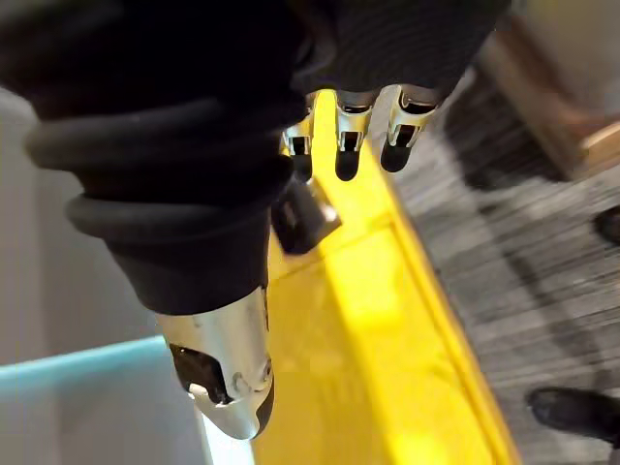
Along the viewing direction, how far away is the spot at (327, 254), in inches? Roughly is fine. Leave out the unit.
20
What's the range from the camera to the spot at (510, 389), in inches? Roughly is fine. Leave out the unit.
21
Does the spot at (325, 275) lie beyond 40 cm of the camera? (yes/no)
yes
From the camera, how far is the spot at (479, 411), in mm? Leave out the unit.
404
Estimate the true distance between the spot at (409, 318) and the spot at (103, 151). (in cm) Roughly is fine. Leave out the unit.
44
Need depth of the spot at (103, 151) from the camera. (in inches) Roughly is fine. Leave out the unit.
2
